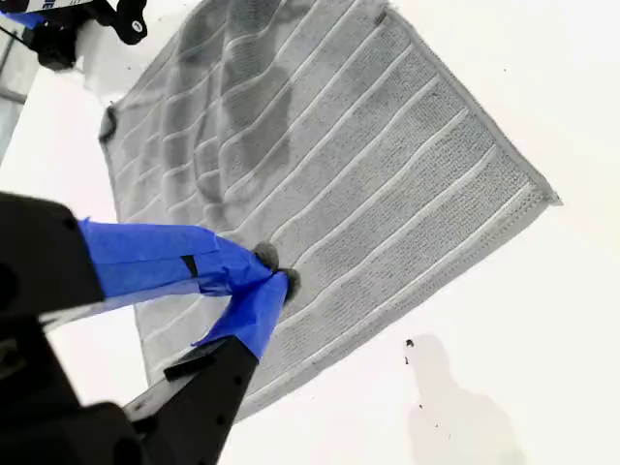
Do you have the towel in sight? Answer yes or no.
Yes

